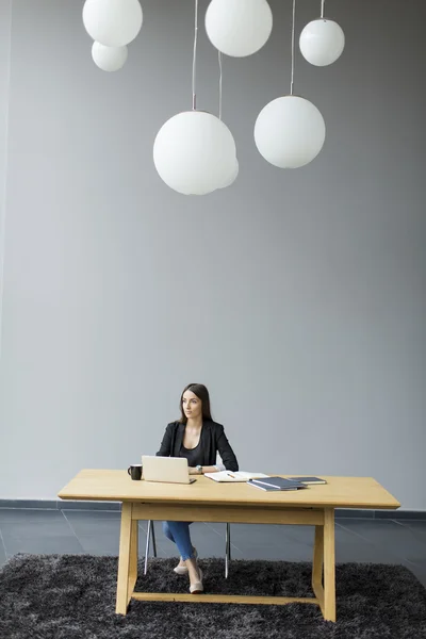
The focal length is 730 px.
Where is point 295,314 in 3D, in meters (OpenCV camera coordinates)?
(0.73, -0.04, 6.49)

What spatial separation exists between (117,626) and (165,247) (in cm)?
365

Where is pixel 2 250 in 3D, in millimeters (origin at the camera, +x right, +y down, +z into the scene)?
(-1868, -610, 6484)

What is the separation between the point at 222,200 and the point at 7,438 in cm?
282

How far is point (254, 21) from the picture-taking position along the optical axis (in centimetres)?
241

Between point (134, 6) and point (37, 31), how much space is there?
4517 millimetres

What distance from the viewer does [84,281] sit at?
646 centimetres

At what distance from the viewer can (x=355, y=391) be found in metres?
6.48

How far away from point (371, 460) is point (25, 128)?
4264 millimetres

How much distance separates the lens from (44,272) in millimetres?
6457

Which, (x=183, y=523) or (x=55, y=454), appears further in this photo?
(x=55, y=454)

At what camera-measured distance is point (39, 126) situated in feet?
21.4

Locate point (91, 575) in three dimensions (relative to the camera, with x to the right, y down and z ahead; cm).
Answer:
(-72, 151, 430)

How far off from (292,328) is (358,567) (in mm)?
2329

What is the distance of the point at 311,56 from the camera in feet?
10.4

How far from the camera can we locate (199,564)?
4668 millimetres

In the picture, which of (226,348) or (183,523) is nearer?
(183,523)

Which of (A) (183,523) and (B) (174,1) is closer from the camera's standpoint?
(A) (183,523)

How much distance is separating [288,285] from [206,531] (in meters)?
2.23

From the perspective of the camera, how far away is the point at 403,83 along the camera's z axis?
6652 mm

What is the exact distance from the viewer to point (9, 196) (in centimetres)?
649
